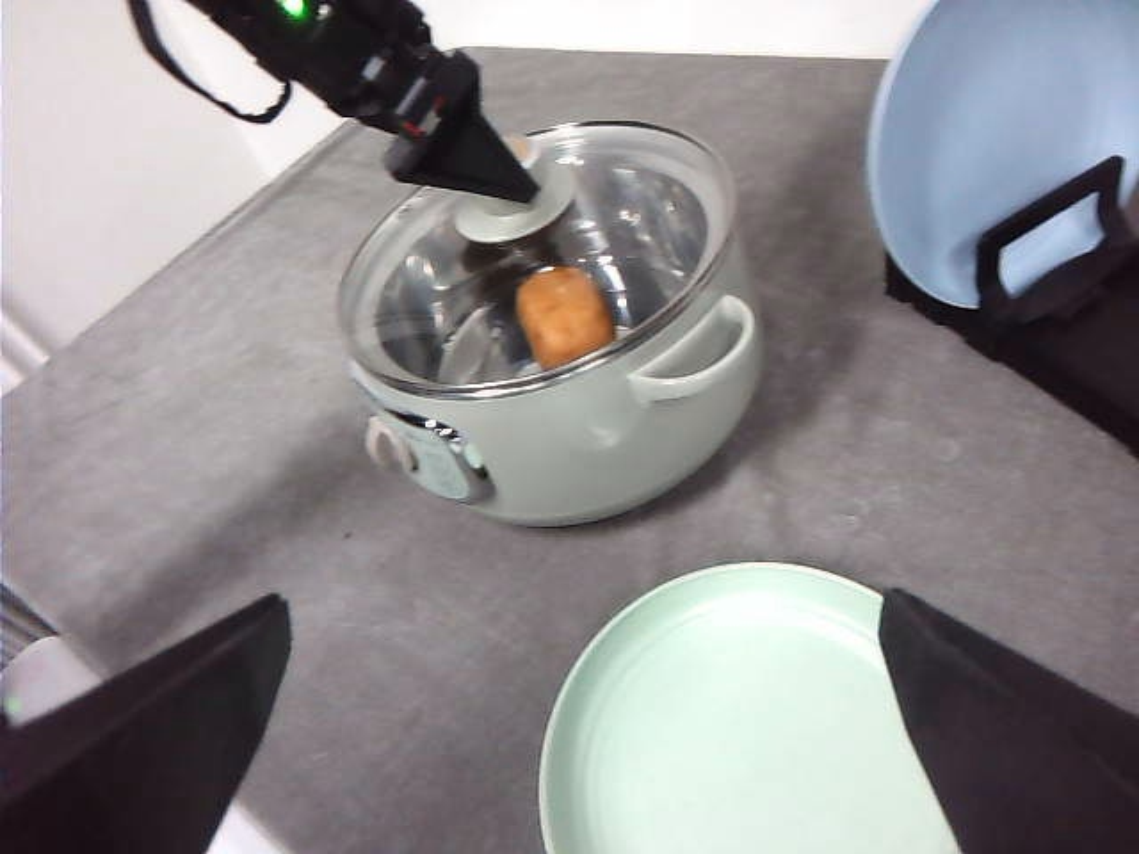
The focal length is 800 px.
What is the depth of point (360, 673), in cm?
47.3
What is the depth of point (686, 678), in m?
0.406
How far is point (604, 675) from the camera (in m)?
0.410
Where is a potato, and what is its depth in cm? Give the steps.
Location: (565, 317)
Opposite edges: (523, 328), (603, 297)
Span in the image = √((603 − 523)² + (328 − 297)²) = 86 px
True span ≈ 5.3 cm
Depth = focal length × true span / span in the image = 800 × 5.3 / 86 = 49.3 cm
